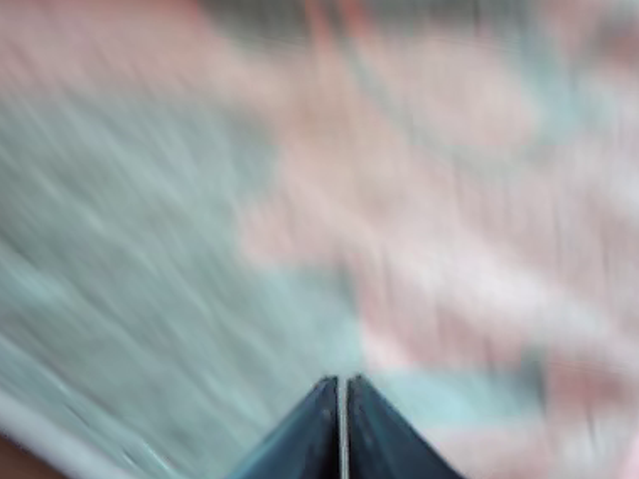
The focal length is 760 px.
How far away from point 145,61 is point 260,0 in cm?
4.0

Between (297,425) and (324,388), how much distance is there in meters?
0.016

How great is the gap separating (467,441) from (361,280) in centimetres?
5.4

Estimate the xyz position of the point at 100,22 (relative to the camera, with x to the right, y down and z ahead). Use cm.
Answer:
(-6.8, -6.7, 23.5)

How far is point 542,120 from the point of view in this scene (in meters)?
0.237

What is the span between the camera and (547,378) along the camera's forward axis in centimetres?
22.2

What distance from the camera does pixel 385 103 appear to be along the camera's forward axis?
234mm

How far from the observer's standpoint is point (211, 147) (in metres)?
0.231

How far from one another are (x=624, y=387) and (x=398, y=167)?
0.092 m

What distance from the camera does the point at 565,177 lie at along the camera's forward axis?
0.234 m

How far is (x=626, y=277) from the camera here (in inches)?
9.04

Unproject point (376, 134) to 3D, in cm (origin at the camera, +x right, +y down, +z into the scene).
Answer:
(1.7, -3.2, 23.1)

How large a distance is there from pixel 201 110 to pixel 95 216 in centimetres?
4.5

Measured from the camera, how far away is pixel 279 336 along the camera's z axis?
0.723 ft

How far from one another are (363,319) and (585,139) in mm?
90

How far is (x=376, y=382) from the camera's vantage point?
0.219 meters

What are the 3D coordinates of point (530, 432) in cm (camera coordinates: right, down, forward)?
(6.0, 5.5, 21.9)

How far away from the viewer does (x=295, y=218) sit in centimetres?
22.7
